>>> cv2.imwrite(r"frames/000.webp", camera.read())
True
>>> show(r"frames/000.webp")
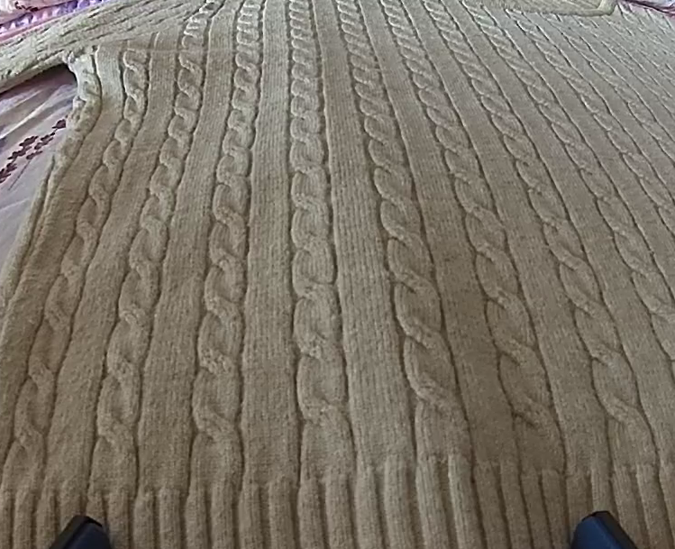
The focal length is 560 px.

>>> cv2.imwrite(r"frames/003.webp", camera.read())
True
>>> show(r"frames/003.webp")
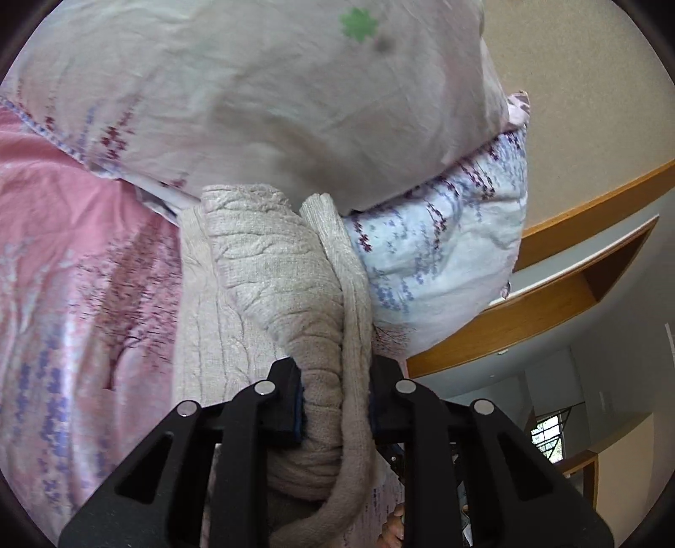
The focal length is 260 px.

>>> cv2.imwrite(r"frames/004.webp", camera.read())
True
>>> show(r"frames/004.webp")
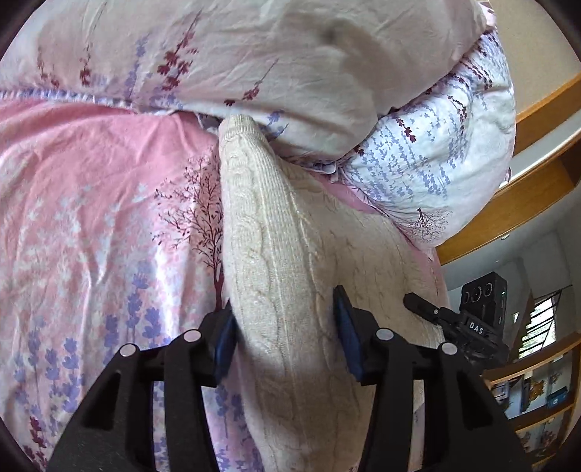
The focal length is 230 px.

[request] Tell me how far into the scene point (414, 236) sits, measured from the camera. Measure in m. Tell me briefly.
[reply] 0.39 m from the camera.
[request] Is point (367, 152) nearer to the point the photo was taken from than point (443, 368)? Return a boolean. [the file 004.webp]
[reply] False
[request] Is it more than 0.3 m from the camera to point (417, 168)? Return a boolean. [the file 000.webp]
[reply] False
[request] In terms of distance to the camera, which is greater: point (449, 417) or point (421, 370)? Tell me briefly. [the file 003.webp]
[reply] I'd go with point (421, 370).
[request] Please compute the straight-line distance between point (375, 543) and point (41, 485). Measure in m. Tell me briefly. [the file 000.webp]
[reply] Approximately 0.08 m.
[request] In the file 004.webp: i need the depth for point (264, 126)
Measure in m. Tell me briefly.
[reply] I'd say 0.17 m.
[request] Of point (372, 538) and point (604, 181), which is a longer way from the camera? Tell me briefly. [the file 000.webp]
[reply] Point (604, 181), I'd say.
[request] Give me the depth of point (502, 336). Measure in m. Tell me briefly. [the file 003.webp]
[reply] Somewhere near 1.48 m.
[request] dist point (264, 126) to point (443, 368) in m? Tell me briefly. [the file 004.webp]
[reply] I'd say 0.19 m.
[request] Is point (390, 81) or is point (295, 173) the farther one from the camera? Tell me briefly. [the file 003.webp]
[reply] Point (295, 173), by depth.
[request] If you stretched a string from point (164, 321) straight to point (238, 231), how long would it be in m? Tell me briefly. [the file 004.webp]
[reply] approx 0.06 m
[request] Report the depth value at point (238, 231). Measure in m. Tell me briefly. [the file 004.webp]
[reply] Point (238, 231) sits about 0.11 m away.
